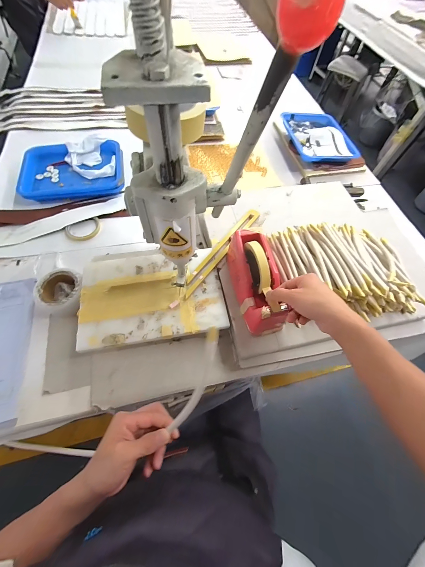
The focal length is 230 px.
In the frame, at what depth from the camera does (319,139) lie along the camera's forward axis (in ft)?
2.600

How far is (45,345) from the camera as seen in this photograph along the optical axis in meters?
0.476

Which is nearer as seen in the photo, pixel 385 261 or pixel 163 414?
pixel 163 414

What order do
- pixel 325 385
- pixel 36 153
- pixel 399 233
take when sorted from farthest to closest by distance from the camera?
pixel 325 385, pixel 36 153, pixel 399 233

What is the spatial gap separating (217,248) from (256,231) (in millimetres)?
114

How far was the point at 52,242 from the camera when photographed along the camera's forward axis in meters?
0.590

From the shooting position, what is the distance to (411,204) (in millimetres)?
1778

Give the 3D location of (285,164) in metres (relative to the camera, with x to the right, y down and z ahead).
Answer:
(0.258, -0.419, 0.795)

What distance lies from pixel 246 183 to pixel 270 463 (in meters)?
0.780

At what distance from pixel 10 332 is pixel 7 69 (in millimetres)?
2497

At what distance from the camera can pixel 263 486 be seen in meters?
0.489

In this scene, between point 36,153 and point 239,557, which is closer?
point 239,557

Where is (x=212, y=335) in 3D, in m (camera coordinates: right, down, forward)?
(0.001, 0.115, 0.504)

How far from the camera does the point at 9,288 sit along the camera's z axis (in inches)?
20.66

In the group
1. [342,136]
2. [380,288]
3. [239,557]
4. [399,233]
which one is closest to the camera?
[239,557]

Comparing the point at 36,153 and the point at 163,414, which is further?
the point at 36,153

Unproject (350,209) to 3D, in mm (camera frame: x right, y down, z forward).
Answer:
(398, -213, 655)

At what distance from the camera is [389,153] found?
64.18 inches

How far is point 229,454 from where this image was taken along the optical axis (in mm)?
475

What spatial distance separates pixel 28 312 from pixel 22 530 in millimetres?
365

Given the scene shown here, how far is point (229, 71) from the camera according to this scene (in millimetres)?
1015

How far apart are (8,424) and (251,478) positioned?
479 millimetres

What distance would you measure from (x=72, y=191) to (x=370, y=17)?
7.369 ft
